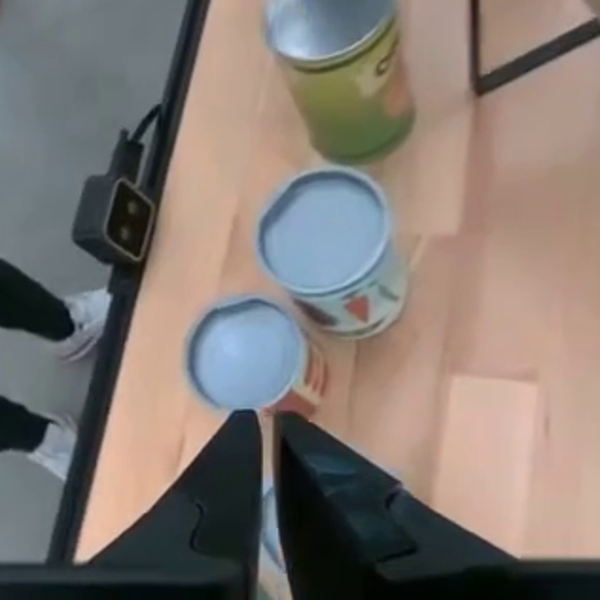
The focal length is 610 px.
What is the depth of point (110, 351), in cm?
40.4
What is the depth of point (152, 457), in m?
0.37
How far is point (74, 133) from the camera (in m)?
1.62
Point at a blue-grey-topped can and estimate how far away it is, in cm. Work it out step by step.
Position in the image: (247, 352)
Edge pixels: (186, 349), (323, 358)
Span in the image = √((323 - 186)² + (358 - 349)²) = 137 px
Real span ≈ 7.2 cm
Distance = focal length · real span / span in the image = 610 · 7.2 / 137 = 32.1 cm
